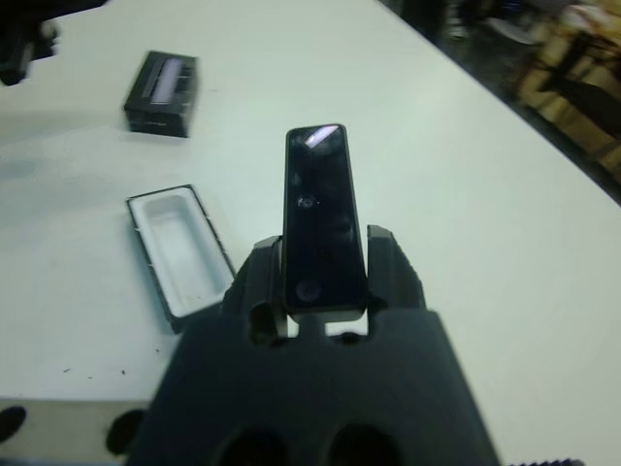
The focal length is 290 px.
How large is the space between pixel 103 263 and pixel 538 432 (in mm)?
343

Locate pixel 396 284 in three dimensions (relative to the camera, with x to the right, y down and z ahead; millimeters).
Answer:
(21, 10, 81)

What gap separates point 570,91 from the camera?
1.601 meters

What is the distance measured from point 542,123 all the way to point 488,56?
0.824 metres

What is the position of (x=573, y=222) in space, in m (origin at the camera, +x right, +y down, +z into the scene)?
(0.320, -0.033, 0.359)

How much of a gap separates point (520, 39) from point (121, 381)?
2.703 metres

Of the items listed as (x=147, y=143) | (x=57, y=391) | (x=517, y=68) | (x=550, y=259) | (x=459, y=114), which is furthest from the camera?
(x=517, y=68)

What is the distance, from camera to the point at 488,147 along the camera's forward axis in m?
0.412

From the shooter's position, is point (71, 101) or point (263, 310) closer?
point (263, 310)

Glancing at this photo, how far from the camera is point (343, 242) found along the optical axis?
0.098 m

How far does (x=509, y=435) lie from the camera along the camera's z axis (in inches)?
8.11

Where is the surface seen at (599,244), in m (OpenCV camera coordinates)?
(0.344, -0.006, 0.349)

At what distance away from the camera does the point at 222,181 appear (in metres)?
0.271

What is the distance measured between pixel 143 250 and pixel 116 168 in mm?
105

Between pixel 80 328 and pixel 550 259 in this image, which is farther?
pixel 550 259

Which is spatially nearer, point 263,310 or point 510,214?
point 263,310

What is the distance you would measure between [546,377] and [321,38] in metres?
0.556

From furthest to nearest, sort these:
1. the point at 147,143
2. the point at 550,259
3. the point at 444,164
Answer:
1. the point at 444,164
2. the point at 550,259
3. the point at 147,143

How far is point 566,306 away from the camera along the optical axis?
283mm

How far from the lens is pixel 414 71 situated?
1.614 ft

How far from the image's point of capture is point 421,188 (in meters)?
0.330

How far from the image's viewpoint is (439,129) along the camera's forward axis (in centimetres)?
40.7

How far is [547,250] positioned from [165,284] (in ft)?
1.246
